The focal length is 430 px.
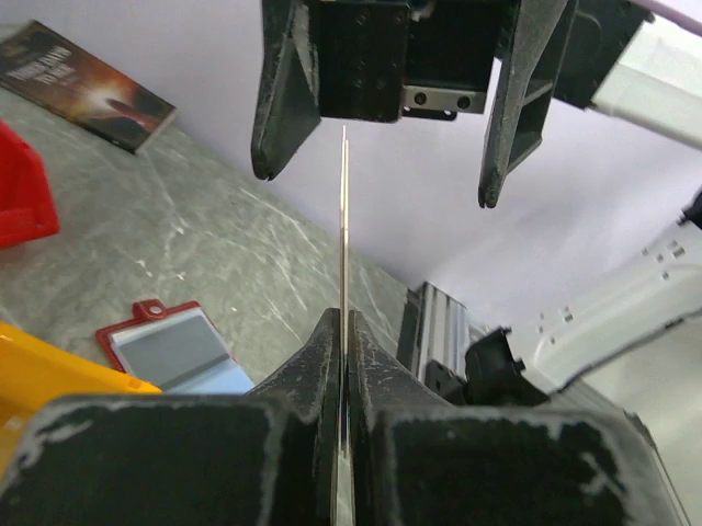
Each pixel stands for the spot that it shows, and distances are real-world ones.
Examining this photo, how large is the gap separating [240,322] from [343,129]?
34.0 centimetres

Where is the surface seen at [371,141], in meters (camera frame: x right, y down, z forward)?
(0.032, -0.188, 0.652)

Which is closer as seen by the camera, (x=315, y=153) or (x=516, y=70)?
(x=516, y=70)

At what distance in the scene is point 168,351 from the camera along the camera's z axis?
0.382 m

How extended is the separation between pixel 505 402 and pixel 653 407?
69.9cm

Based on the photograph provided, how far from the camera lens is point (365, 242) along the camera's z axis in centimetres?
73.8

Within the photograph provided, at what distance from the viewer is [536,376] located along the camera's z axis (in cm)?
41.5

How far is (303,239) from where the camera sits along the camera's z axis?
64.5 centimetres

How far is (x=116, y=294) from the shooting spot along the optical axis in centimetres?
40.7

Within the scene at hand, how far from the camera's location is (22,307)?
0.349 metres

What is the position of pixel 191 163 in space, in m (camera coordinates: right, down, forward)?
(-0.228, -0.147, 0.616)

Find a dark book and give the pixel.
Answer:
(82,86)

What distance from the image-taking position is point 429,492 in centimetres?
3.3

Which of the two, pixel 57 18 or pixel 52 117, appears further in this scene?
pixel 57 18

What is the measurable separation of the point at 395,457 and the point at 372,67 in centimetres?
18.8

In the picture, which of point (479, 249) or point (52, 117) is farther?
point (479, 249)

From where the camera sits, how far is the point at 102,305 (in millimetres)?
390

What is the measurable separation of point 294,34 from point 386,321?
504mm
